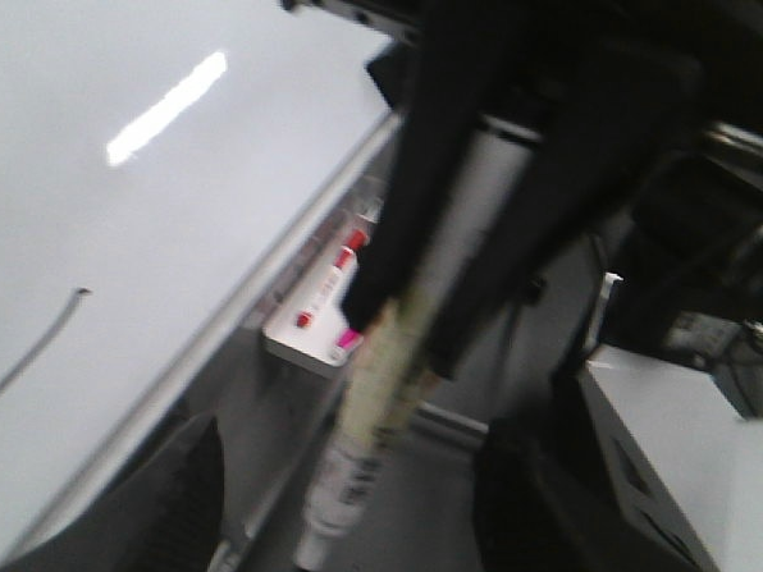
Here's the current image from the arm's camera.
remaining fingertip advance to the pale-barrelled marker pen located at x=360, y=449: 2.3 centimeters
